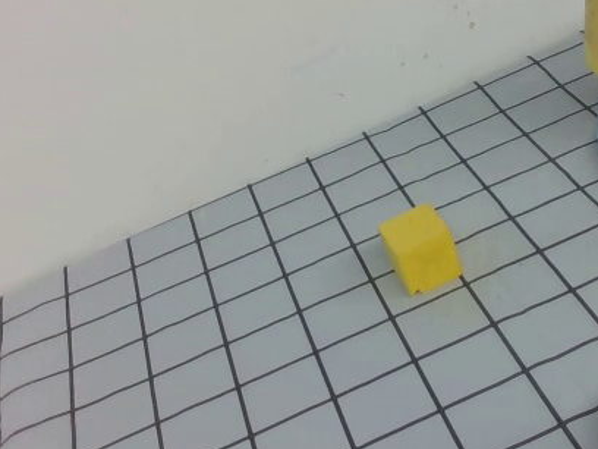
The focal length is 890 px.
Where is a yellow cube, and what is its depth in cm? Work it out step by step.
Position in the image: (418, 239)
Edge pixels: (404, 213), (440, 285)
Size in pixels = √((440 - 404)² + (285 - 213)²) = 80 px
Actual size ≈ 4.8 cm
Depth = focal length · actual size / size in pixels = 890 · 4.8 / 80 = 53.4 cm
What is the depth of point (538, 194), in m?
0.577
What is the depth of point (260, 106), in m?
0.662
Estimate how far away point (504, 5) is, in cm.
69.7
